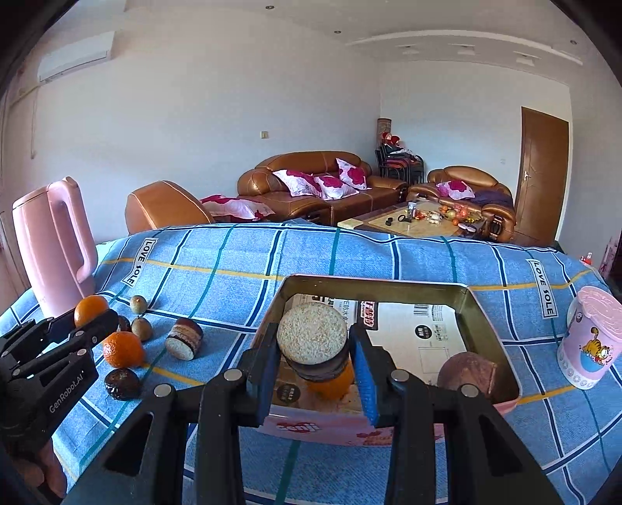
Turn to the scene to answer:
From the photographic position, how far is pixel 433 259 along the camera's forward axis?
0.905 feet

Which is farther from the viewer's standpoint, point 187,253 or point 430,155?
point 430,155

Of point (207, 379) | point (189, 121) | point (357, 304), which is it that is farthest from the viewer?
point (189, 121)

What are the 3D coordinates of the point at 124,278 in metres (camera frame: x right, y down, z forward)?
(-0.313, 0.018, 0.304)

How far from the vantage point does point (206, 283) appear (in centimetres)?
29.6

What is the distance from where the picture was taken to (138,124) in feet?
4.60

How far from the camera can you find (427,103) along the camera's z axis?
119.84 inches

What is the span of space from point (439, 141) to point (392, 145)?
84.9cm

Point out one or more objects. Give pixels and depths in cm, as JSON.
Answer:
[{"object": "chocolate pie", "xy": [311, 342], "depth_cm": 9.8}, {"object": "pink tin", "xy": [479, 325], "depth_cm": 18.6}]

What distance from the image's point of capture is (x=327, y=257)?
296mm

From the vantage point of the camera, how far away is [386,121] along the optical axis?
12.031ft

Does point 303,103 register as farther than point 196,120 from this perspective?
Yes

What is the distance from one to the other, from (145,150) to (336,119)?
2629mm

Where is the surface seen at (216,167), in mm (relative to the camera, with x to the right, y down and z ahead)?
(-991, -1021, 2150)

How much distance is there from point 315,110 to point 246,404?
3.45 metres

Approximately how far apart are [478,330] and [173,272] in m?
0.39

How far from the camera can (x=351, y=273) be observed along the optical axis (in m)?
0.28

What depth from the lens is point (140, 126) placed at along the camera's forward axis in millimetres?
1423
